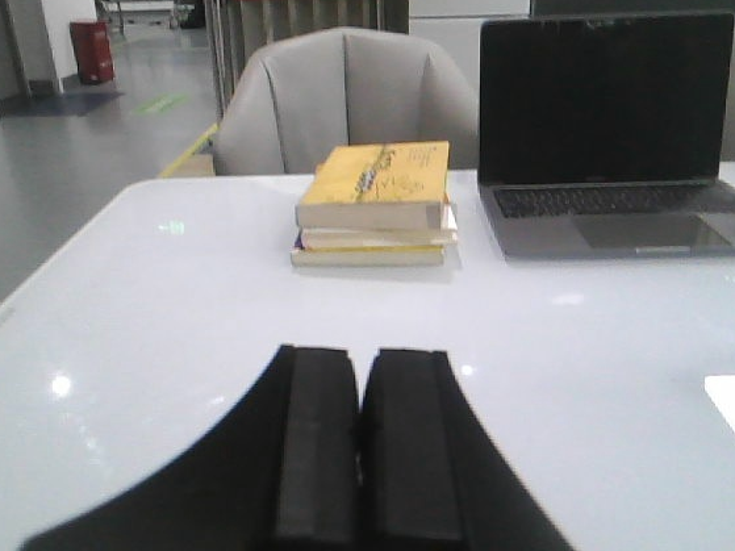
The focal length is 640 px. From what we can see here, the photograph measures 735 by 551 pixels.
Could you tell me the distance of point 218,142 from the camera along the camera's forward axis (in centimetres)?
105.9

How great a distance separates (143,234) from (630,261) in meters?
0.525

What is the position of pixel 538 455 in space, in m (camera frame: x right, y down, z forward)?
(0.104, 0.110, 0.401)

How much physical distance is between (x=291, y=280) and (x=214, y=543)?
22.05 inches

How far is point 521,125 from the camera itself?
0.799 metres

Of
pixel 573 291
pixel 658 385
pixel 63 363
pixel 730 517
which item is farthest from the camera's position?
pixel 573 291

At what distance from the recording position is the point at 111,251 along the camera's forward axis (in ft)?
2.298

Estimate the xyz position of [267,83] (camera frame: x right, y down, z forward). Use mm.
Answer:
(-176, -338, 1123)

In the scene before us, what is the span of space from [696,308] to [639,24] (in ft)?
1.281

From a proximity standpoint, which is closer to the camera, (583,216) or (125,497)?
(125,497)

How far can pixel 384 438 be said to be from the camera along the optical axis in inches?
3.51

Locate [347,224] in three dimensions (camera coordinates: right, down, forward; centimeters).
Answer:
(-1.9, -5.1, 63.4)

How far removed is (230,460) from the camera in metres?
0.083

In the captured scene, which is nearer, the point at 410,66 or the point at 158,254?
the point at 158,254

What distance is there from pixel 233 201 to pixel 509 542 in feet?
2.594

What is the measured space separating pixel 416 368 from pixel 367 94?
3.640 ft

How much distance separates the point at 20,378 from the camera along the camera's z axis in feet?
1.621

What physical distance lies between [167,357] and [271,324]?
0.089 metres

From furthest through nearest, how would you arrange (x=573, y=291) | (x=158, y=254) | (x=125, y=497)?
(x=158, y=254), (x=573, y=291), (x=125, y=497)

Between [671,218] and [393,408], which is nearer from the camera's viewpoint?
[393,408]

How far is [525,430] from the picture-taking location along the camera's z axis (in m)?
0.422

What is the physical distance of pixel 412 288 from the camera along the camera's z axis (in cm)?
60.0

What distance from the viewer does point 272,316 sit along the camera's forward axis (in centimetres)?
56.4
